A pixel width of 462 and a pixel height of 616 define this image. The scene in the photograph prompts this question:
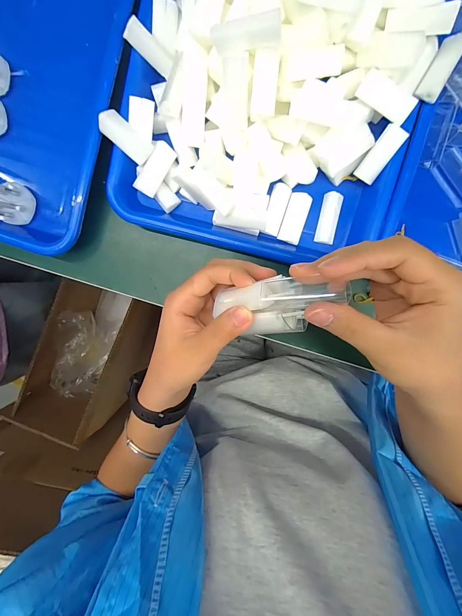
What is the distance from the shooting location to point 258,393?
0.39 meters

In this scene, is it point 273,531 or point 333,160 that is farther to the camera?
point 333,160

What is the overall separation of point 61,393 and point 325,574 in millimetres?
744

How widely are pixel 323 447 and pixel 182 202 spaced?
0.29m

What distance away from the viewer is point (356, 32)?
209 mm

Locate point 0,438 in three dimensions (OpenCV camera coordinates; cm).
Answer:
(-51.1, 28.9, 64.5)

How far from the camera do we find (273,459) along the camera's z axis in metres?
0.27

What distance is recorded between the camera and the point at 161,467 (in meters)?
0.24

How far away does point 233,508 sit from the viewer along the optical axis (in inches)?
8.60

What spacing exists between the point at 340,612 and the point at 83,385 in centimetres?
75.2

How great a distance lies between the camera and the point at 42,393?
71.2 centimetres

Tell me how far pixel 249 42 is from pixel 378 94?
0.367 ft

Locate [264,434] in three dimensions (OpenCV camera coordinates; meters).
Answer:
(0.040, 0.150, 0.345)

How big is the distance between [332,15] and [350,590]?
0.38 metres

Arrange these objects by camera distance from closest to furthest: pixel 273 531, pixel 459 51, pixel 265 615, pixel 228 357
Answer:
pixel 265 615, pixel 273 531, pixel 459 51, pixel 228 357

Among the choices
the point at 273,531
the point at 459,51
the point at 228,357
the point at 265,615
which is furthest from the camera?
the point at 228,357

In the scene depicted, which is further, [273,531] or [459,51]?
[459,51]

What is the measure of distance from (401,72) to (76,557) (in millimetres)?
437

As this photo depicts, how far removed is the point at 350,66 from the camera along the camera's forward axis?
0.24 meters

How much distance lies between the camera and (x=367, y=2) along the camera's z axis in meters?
0.20

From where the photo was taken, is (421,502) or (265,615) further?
(421,502)

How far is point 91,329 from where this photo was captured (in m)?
0.71

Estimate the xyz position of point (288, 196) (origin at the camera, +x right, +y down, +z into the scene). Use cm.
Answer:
(5.5, -10.7, 27.8)
